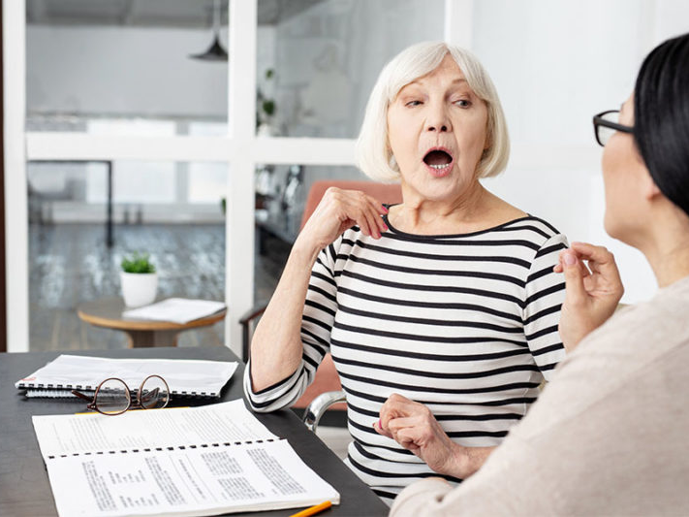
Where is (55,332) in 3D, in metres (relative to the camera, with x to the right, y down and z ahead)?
(-1.14, 0.29, 3.29)

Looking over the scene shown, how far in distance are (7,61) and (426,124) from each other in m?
2.07

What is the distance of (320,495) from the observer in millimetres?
1030

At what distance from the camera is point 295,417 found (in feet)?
4.55

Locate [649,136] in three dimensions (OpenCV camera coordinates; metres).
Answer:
(0.30, -0.12, 0.81)

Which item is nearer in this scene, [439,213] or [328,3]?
[439,213]

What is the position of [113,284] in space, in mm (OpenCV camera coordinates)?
(-937, 106, 3377)

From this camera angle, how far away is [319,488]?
105cm

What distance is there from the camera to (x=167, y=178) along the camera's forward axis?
10.8 ft

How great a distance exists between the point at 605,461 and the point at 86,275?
9.55 feet

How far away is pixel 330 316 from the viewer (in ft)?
5.30

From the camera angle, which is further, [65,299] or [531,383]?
[65,299]

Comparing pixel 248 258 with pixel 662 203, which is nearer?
pixel 662 203

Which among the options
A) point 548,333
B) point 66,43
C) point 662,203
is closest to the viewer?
point 662,203

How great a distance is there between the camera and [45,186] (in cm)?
315

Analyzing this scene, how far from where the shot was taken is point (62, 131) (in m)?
3.12

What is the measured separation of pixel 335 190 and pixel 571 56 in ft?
7.77

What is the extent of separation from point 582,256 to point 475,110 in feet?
1.39

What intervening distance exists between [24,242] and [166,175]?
1.92ft

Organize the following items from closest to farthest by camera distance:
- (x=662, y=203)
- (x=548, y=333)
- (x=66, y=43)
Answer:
(x=662, y=203)
(x=548, y=333)
(x=66, y=43)

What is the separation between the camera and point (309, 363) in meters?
1.57

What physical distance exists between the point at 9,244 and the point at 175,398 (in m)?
1.93

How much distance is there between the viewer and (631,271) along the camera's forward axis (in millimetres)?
3216
